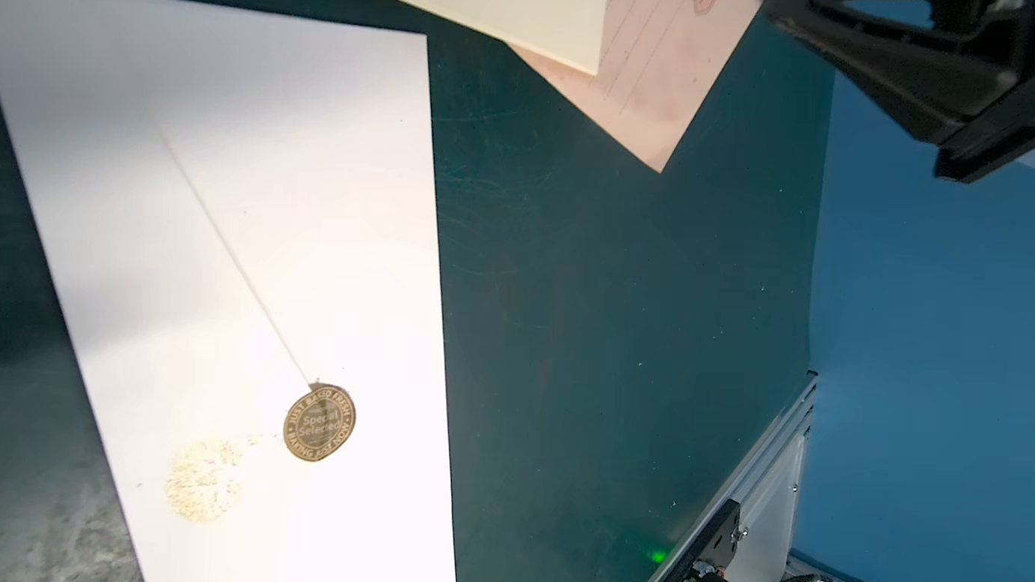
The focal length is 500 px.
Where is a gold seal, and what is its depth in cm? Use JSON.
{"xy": [320, 415], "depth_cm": 17.0}
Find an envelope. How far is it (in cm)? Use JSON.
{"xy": [225, 145], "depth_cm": 13.3}
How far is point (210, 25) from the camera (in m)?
0.12
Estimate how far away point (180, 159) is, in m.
0.13
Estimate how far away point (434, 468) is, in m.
0.21
